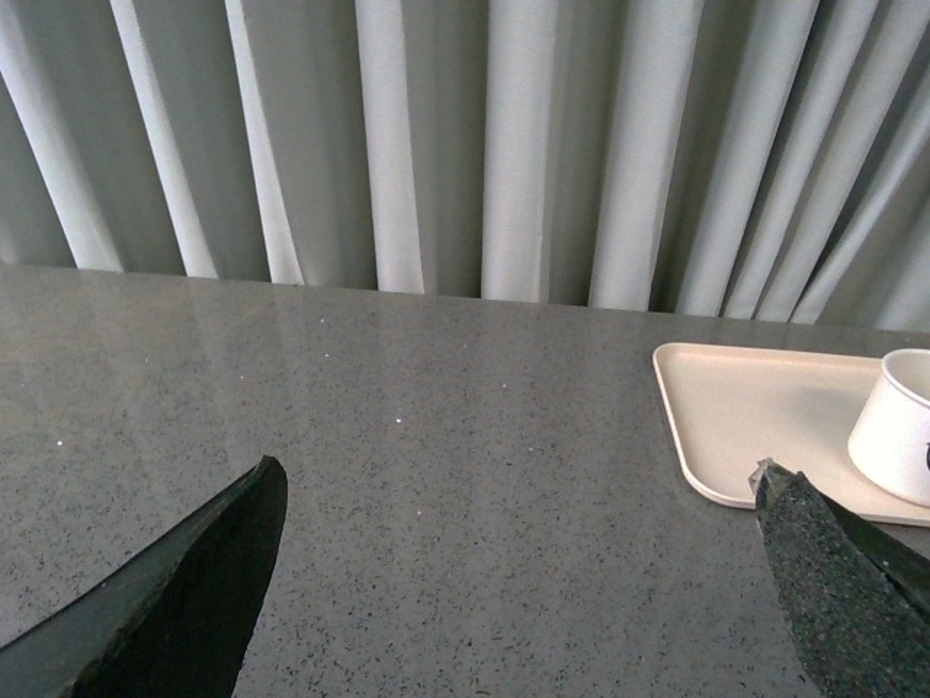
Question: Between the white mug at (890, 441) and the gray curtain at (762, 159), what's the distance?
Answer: My estimate is 298 mm.

